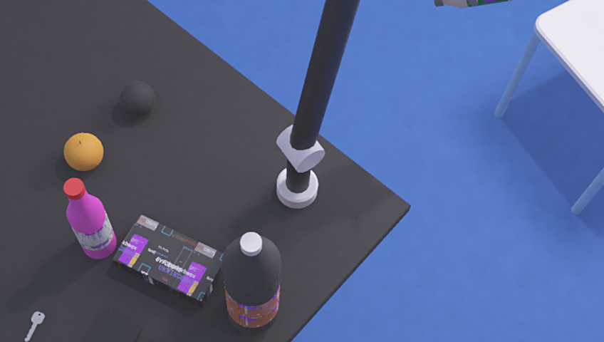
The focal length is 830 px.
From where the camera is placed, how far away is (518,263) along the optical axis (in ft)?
7.79

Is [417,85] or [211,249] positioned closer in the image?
[211,249]

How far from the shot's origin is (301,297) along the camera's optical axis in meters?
1.46

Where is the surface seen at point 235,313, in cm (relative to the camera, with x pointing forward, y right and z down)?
(134.5, -10.8, 23.0)

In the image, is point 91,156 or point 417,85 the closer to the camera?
point 91,156

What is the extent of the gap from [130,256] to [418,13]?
5.375 feet

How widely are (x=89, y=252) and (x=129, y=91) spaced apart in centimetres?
31.4

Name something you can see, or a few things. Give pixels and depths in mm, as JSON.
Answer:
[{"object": "box", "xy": [170, 261], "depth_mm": 1436}, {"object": "bottle", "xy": [89, 221], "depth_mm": 1342}, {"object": "key", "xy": [35, 321], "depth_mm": 1413}]

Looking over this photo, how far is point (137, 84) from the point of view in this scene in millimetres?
1565

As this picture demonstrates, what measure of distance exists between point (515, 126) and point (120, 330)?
1579 mm

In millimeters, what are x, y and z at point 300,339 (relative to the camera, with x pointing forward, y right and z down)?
(2247, -5, 456)

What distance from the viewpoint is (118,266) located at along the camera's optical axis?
1462 millimetres

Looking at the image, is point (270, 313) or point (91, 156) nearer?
point (270, 313)

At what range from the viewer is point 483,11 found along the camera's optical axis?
109.48 inches

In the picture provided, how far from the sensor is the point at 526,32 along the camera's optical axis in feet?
9.02

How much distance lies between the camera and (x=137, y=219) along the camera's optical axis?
1510 millimetres

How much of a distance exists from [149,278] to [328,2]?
24.04 inches

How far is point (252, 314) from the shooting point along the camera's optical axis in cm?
132.1
